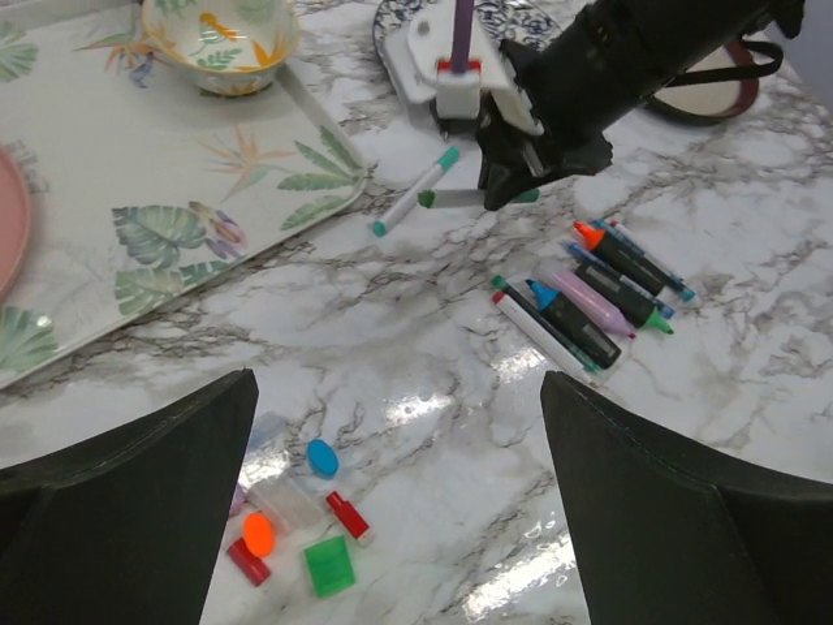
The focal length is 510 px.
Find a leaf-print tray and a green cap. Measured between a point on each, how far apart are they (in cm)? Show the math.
Leaf-print tray: at (163, 182), depth ~ 40.5 cm
Green cap: at (328, 563), depth ~ 32.1 cm
Difference across the image ~ 30.2 cm
Depth difference = 40.5 - 32.1 = 8.4 cm
Straight-line distance = sqrt(difference across the image**2 + depth difference**2) = sqrt(30.2**2 + 8.4**2) = 31.3 cm
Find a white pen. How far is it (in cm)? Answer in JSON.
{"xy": [400, 208], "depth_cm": 43.9}
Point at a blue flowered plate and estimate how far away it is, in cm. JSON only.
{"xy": [516, 20], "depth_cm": 56.2}
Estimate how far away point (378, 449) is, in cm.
36.6
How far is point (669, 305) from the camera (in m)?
0.47
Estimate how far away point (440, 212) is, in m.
0.46
